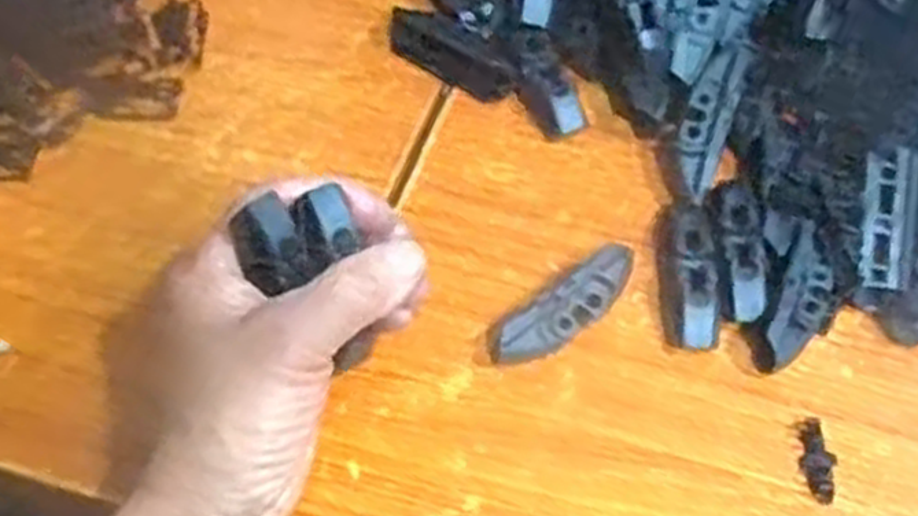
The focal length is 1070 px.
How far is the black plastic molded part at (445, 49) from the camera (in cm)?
50.6
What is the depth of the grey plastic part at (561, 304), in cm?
43.1
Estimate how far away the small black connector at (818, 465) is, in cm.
41.1
